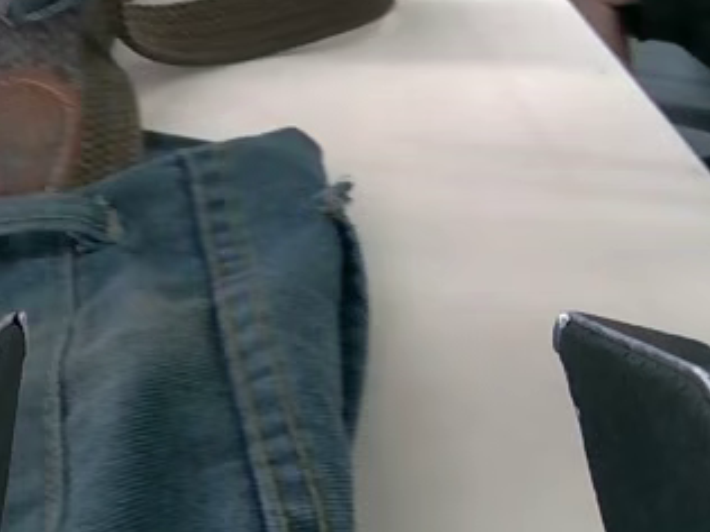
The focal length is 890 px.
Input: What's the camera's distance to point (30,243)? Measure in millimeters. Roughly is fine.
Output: 218 mm
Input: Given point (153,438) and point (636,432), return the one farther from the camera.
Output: Point (153,438)
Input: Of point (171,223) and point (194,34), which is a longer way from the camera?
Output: Point (194,34)
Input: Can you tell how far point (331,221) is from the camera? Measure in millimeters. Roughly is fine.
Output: 242 mm
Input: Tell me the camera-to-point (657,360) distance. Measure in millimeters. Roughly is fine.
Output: 85 mm
